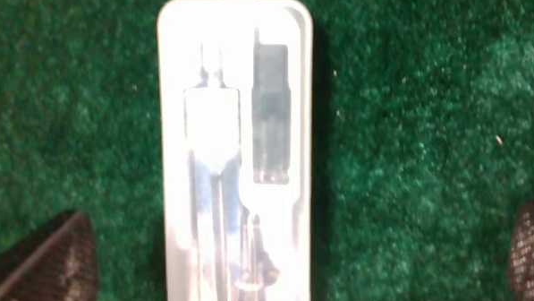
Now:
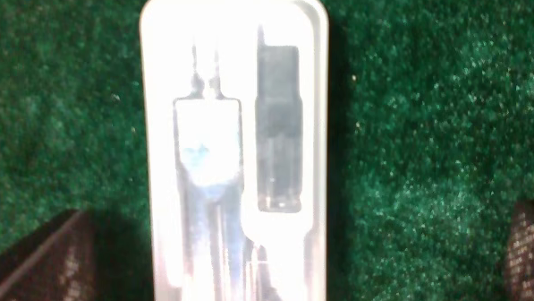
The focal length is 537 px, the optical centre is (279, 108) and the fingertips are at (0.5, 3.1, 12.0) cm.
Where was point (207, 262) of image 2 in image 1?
[210, 227]
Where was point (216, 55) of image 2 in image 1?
[220, 51]
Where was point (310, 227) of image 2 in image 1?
[297, 198]
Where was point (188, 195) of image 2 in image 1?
[195, 168]
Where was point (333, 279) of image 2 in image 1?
[317, 247]
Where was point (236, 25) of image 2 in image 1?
[237, 26]
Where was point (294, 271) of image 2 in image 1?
[283, 235]
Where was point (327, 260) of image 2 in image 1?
[311, 227]
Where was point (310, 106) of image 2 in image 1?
[297, 95]
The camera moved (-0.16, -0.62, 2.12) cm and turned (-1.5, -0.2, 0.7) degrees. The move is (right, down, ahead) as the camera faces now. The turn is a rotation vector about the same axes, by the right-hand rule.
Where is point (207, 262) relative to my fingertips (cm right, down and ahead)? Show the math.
Same point in image 1: (210, 227)
Lens distortion: small
Without the rotation = (210, 227) rotated by (1.5, 0.2, -0.7) degrees = (214, 213)
Disparity in y = 213 − 262 = -49 px
Pixels from centre = 213 − 108 = 105 px
Depth = (focal length × move down − pixels from centre × move ahead) ÷ disparity = (537 × (-0.62) − 105 × 2.12) ÷ (-49) = (-332.94 − 222.6) ÷ (-49) = -555.54 ÷ (-49) = 11.3 cm
Right of the camera = (x − centre x) × depth ÷ focal length = (207 − 279) × 11.3 ÷ 537 = -1.5 cm
Down from the camera = (y − centre y) × depth ÷ focal length = (262 − 108) × 11.3 ÷ 537 = 3.2 cm
From the fingertips = (right, down, depth) − fingertips = (-1.5, 3.2, 11.3) − (0.5, 3.1, 12.0) = (-2.0, 0.1, -0.7) cm
Is that point where the fingertips would close? yes
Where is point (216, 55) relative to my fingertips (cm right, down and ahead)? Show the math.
Same point in image 1: (220, 51)
Lens distortion: small, but the point shifts too little to triangulate reliably
Depth by eye ≈ 10.3 cm
Right of the camera = (x − centre x) × depth ÷ focal length = (216 − 279) × 10.3 ÷ 537 = -1.2 cm
Down from the camera = (y − centre y) × depth ÷ focal length = (55 − 108) × 10.3 ÷ 537 = -1.0 cm
From the fingertips = (right, down, depth) − fingertips = (-1.2, -1.0, 10.3) − (0.5, 3.1, 12.0) = (-1.7, -4.1, -1.7) cm
Is that point where the fingertips would close? no
